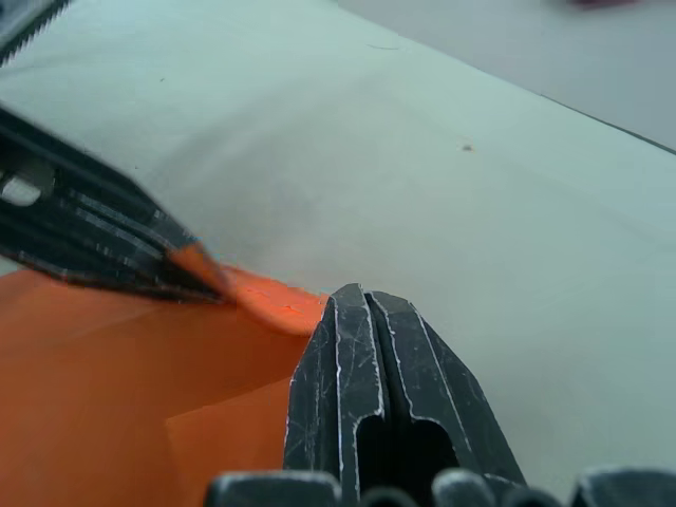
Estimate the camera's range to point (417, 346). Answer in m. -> It's about 0.070 meters away.
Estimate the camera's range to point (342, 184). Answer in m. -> It's about 0.180 meters away.
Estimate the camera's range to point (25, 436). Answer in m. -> It's about 0.112 meters away.
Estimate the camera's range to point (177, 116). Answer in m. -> It's about 0.206 meters away.
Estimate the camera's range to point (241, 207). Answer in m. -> It's about 0.168 meters away.
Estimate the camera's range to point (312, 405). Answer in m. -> It's about 0.061 meters away.
